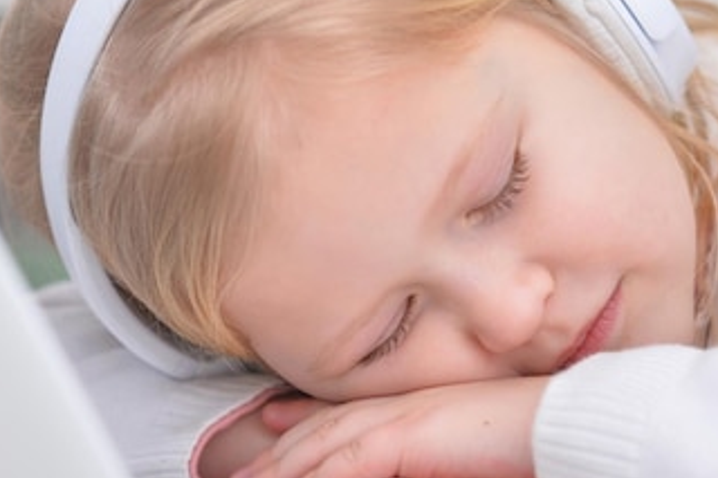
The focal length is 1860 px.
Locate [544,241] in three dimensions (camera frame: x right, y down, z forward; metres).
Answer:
(0.09, 0.00, 0.88)

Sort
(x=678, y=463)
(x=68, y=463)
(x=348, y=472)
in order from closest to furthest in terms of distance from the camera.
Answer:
1. (x=68, y=463)
2. (x=678, y=463)
3. (x=348, y=472)

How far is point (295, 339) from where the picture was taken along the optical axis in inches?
35.2

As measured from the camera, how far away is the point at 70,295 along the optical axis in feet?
4.05

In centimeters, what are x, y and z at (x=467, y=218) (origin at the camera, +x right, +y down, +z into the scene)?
(5, -1, 87)

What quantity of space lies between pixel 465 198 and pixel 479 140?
0.09ft

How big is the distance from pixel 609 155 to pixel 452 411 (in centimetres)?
16

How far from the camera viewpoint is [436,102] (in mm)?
866

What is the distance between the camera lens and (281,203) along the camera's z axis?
2.81 ft

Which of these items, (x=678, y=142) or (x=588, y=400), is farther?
(x=678, y=142)

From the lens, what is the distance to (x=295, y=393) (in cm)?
103

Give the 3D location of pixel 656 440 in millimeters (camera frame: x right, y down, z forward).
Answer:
(113, 77, 706)

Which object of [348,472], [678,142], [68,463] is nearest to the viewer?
[68,463]

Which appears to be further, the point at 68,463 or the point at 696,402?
the point at 696,402

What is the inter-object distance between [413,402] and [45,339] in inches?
16.4

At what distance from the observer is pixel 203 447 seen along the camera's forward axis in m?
0.97

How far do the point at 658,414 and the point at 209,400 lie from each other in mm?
348

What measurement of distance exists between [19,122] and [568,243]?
365 millimetres

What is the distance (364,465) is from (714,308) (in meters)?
0.26

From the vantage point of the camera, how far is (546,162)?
0.89 metres

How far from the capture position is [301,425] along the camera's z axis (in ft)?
2.98

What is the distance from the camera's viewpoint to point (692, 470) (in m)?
0.69

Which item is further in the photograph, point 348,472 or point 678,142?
point 678,142
